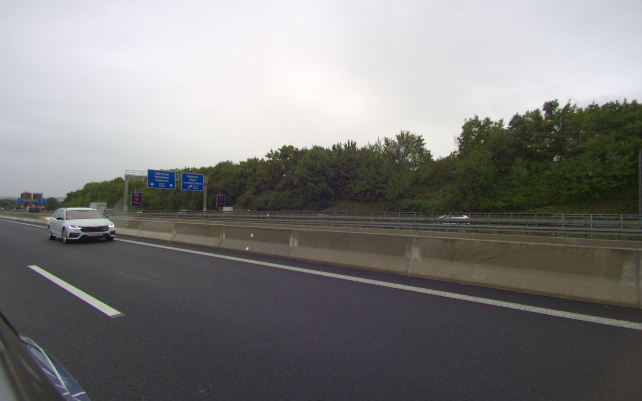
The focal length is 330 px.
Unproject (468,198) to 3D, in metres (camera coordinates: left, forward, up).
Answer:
(-18.63, 40.68, 0.08)

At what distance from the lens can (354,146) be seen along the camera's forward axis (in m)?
59.8

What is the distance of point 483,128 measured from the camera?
147 ft

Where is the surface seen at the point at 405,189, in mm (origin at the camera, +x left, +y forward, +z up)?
(-12764, 47435, 1360)

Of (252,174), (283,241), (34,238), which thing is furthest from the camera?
(252,174)

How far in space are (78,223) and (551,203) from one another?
42876mm

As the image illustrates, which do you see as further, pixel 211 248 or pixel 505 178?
pixel 505 178

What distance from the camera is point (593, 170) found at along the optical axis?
34265 mm

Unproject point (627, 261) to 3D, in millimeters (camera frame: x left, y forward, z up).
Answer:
(-4537, 4862, -878)

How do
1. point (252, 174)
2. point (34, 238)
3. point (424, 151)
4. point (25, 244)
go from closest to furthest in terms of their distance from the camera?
point (25, 244) → point (34, 238) → point (424, 151) → point (252, 174)

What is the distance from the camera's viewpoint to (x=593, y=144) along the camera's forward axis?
33769 millimetres

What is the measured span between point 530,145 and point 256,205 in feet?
152

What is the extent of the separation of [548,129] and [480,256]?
40.8 meters

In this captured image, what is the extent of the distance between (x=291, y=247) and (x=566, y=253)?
6.16 metres

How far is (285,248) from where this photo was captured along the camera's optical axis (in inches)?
373

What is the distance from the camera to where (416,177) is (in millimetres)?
48589

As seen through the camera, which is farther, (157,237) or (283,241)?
(157,237)

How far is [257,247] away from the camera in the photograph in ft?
33.5

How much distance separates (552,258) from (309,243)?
5314 millimetres

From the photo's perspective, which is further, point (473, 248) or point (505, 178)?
point (505, 178)

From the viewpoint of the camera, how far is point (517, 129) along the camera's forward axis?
4081cm

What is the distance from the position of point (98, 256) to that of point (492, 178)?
40923 mm

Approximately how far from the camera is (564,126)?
126 feet
